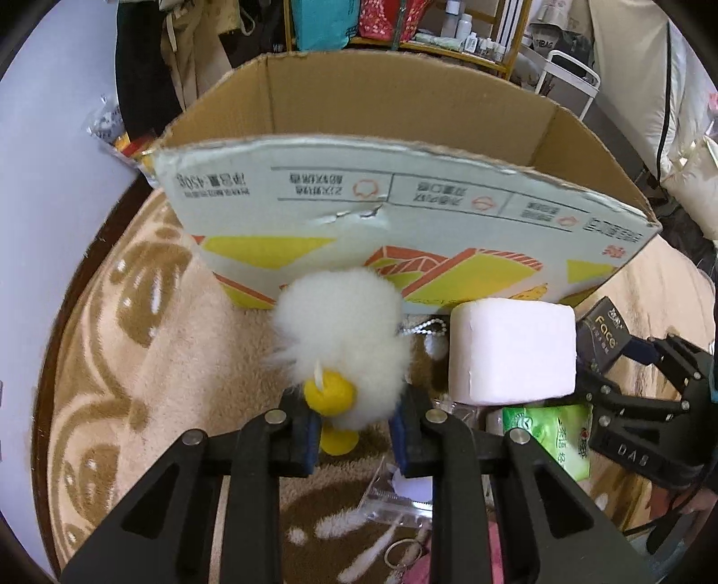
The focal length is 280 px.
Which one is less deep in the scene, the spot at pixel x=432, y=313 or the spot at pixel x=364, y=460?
The spot at pixel x=364, y=460
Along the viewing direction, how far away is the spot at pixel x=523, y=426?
0.116 m
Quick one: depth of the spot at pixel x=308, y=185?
0.079 m
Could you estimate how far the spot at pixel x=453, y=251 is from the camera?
0.108 m
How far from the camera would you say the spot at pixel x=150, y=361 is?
0.150 m
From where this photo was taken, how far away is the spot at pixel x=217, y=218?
0.091 m
